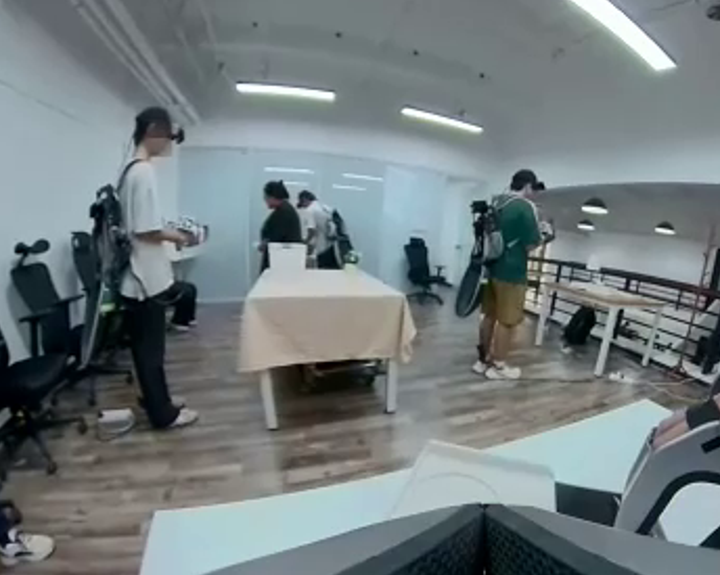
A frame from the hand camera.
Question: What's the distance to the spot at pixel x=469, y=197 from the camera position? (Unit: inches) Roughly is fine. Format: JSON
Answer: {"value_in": 226}

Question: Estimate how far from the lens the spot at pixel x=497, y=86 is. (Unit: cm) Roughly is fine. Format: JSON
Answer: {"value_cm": 432}

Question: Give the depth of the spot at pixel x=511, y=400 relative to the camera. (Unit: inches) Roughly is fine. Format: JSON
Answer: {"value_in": 78}

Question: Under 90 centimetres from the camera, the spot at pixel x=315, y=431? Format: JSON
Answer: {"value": false}

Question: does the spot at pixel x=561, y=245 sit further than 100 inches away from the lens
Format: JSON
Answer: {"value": true}

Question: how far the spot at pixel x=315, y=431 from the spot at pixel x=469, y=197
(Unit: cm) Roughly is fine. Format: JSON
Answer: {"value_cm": 523}

